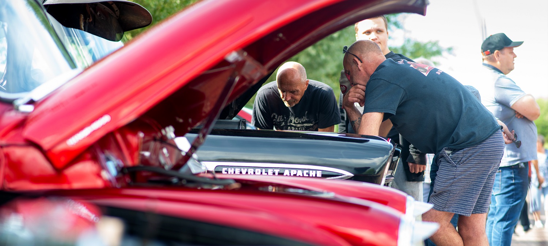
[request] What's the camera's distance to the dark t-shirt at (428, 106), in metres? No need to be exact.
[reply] 2.4 m
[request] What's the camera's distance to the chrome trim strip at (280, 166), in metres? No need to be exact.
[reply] 2.0 m
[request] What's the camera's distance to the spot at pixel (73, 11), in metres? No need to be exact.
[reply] 2.4 m
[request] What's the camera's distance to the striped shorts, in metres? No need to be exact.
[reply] 2.5 m
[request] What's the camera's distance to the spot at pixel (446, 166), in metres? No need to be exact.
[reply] 2.5 m
